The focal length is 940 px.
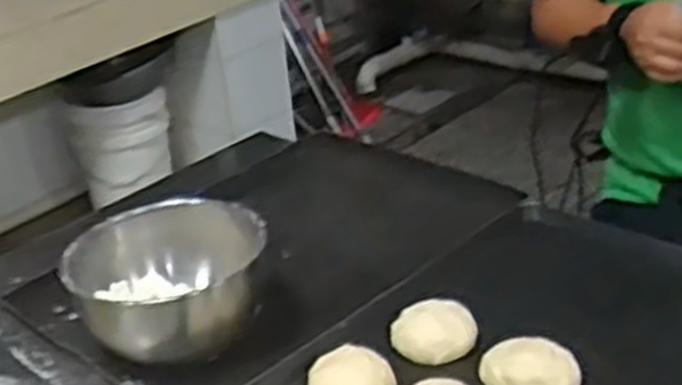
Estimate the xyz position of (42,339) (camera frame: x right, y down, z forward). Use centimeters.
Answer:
(-36.0, 17.7, 110.4)

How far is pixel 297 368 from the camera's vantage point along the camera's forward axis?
97.9cm

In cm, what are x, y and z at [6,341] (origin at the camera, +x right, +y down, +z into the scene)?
(-40.6, 18.0, 110.7)

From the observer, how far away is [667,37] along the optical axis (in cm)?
110.8

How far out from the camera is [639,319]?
1.14 metres

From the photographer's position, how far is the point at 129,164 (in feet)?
9.04

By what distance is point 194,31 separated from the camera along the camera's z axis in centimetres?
267.9

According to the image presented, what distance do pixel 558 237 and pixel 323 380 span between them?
0.39 metres

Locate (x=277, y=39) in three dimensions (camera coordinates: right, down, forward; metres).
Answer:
(-0.201, -0.471, 2.924)

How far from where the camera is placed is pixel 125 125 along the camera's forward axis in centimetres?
272.4

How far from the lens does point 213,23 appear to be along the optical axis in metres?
2.67

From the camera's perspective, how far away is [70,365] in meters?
1.05

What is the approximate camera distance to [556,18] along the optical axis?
127.2 cm
